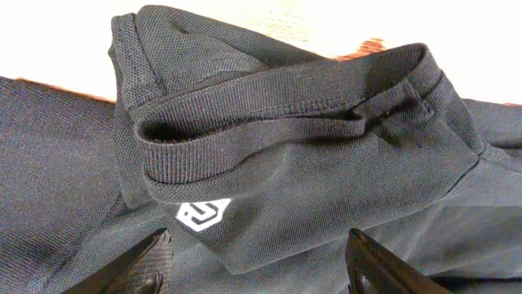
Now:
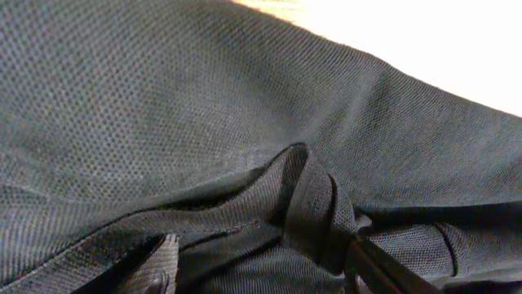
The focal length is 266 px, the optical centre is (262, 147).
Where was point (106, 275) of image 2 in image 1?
on the gripper
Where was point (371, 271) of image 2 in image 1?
on the gripper
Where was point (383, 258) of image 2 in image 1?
on the gripper
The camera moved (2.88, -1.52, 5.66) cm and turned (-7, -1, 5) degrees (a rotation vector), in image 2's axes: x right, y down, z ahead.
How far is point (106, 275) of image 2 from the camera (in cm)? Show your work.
In image 1: it moves with the camera, so can't triangulate
Estimated depth ~ 6.1 cm
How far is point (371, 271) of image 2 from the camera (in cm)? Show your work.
In image 1: it moves with the camera, so can't triangulate
Estimated depth ~ 7.1 cm
